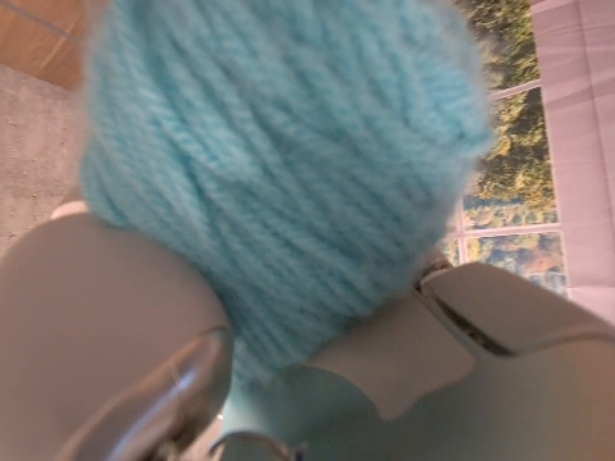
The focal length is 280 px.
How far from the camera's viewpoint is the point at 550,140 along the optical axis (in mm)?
423

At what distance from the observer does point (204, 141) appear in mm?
61

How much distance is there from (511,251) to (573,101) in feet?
0.644

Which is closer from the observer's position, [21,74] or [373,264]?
[373,264]

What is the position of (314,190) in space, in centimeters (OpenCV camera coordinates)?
(0.1, -0.8, 6.4)

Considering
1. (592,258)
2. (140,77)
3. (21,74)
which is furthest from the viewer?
(21,74)

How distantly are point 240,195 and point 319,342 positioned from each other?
0.037m

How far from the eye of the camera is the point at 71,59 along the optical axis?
69.6cm

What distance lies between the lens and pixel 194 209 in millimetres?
62

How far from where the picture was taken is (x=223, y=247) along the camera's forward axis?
0.210ft

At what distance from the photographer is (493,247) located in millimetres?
439

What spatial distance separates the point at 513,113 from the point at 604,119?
0.313 ft

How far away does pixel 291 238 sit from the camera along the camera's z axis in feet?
0.211

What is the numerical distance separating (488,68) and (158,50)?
1.803 ft

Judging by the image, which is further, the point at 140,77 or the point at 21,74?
the point at 21,74

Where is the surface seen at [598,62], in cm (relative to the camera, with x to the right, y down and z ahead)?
(37.5, -19.9, 41.1)

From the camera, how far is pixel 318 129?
0.063 meters

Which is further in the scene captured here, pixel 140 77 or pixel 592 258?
pixel 592 258

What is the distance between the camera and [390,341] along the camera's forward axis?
64 mm

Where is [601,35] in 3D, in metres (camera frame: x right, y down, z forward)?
(0.379, -0.232, 0.414)

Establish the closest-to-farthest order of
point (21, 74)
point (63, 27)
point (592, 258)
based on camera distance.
point (592, 258) → point (63, 27) → point (21, 74)

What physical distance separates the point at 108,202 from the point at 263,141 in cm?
4.0

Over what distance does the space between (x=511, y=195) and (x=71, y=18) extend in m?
0.895
